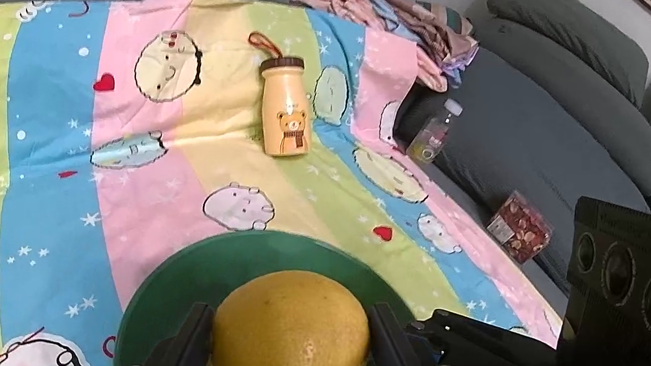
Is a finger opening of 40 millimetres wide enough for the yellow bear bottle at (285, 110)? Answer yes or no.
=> No.
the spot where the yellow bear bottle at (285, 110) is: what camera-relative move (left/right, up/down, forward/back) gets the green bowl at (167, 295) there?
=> 72 millimetres to the right; 204 millimetres up; 217 millimetres forward.
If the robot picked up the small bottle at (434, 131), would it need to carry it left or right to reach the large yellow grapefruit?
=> Left.
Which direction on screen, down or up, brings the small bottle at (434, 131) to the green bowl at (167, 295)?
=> Down.
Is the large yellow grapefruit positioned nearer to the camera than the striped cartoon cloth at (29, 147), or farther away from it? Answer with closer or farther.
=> Closer.
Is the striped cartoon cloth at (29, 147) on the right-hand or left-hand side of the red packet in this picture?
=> Left.
